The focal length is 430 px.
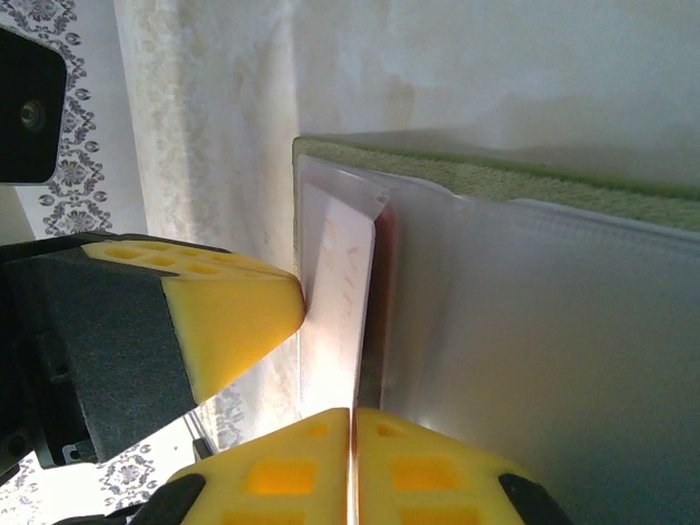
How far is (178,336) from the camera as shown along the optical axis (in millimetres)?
110

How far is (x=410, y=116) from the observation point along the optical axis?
0.10 meters

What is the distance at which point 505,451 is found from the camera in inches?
3.36

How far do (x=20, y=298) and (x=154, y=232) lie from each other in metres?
0.36

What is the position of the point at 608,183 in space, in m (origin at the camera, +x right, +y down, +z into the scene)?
(0.037, -0.012, 0.062)

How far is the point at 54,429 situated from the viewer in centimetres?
12.2

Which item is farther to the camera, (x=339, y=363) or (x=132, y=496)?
(x=132, y=496)

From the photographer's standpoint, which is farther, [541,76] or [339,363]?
[339,363]

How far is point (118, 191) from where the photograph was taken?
534 mm

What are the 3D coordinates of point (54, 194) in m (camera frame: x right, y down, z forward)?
(-0.349, -0.086, 0.501)

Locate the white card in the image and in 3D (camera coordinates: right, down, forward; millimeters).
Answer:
(334, 296), at (-4, 8, 117)

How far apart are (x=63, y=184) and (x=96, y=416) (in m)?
0.49

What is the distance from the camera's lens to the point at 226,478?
0.206 feet

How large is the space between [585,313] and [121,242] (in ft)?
0.44

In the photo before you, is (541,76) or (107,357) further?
(107,357)

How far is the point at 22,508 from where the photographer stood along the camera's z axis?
538 millimetres

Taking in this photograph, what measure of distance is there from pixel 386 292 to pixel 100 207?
1.747 feet

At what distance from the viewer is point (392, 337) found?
4.29 inches
